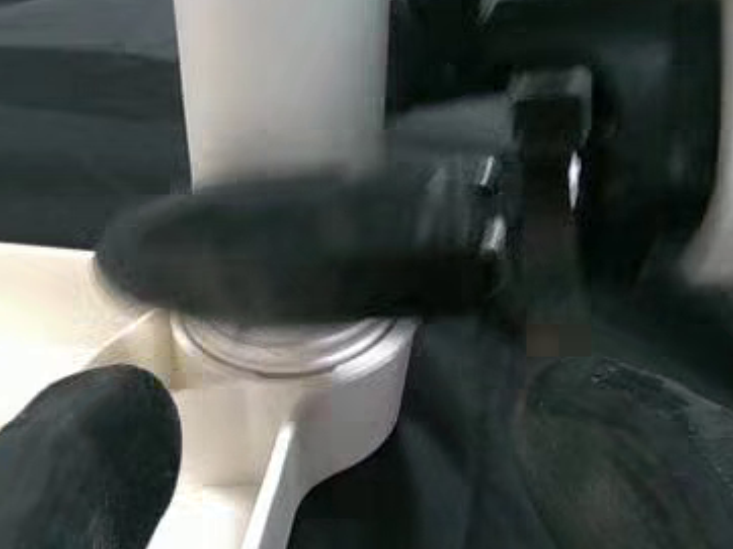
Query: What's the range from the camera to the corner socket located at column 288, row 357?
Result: 0.173 m.
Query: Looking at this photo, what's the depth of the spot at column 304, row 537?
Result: 0.196 m.
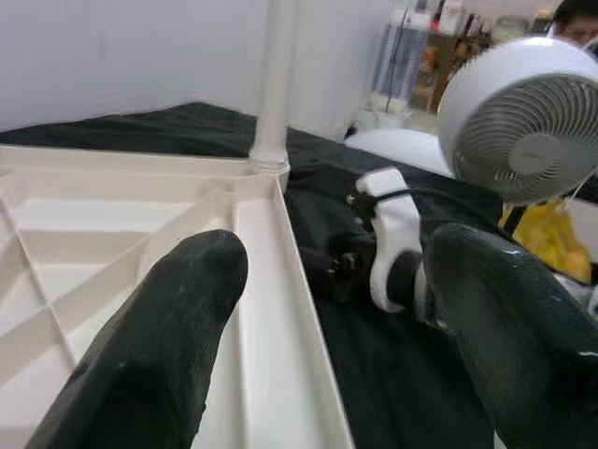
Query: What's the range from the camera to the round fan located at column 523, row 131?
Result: 0.561 m.
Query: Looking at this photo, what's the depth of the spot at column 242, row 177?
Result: 0.412 m.
